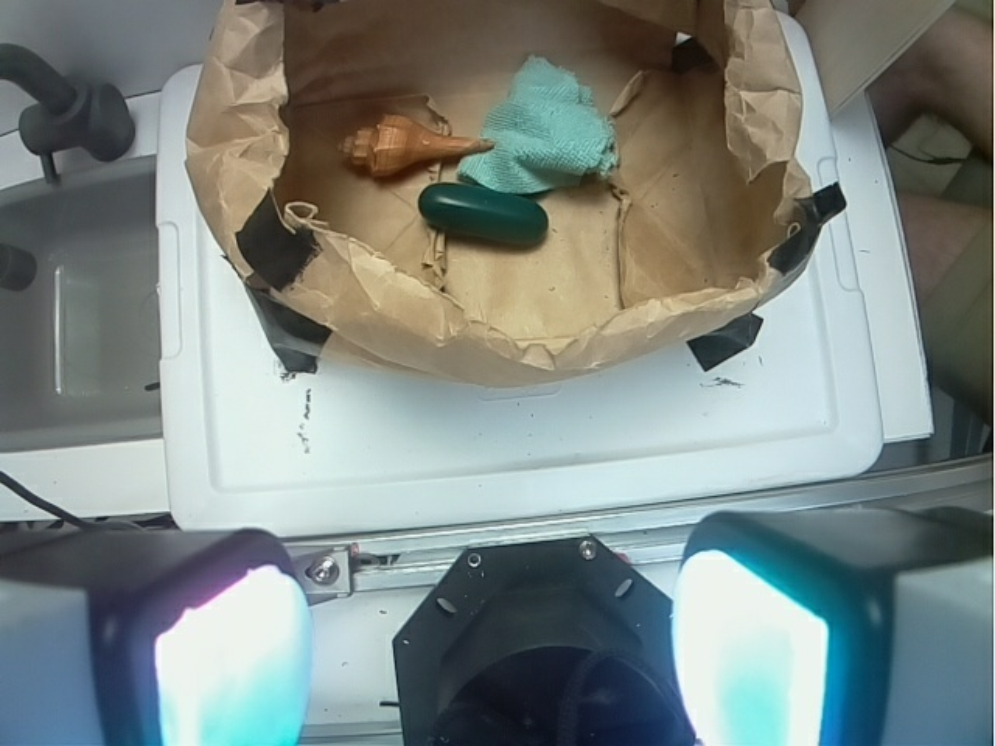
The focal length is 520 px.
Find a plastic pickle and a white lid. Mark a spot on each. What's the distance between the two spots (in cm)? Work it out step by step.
Plastic pickle: pixel (484, 215), depth ≈ 27.5 cm
White lid: pixel (543, 434), depth ≈ 28.6 cm
Difference in the image plane ≈ 12.3 cm
Depth difference = 28.6 - 27.5 = 1.1 cm
Straight-line distance = √(difference in the image plane² + depth difference²) = √(12.3² + 1.1²) = 12.3 cm
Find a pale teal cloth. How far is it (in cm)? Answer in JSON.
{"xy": [543, 137], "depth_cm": 27.3}
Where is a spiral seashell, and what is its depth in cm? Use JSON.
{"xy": [408, 148], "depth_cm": 28.0}
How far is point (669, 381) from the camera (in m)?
0.286
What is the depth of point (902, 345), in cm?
28.6
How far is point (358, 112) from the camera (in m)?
0.302
